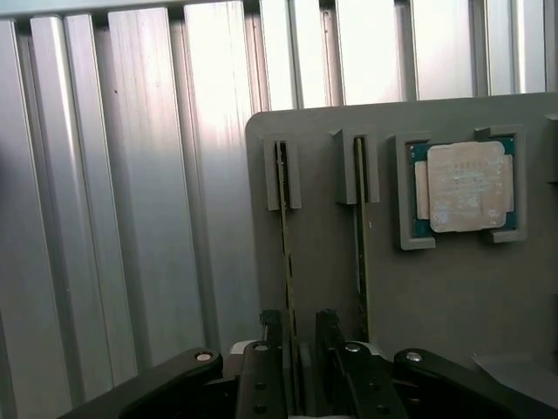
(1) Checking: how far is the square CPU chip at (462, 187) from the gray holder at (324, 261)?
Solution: approx. 7.8 centimeters
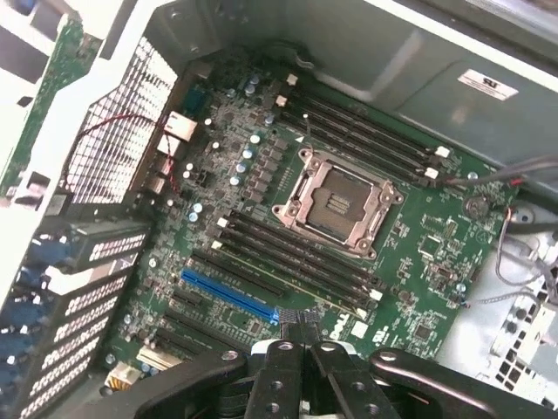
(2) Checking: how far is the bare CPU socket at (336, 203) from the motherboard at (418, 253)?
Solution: approx. 8.9 centimeters
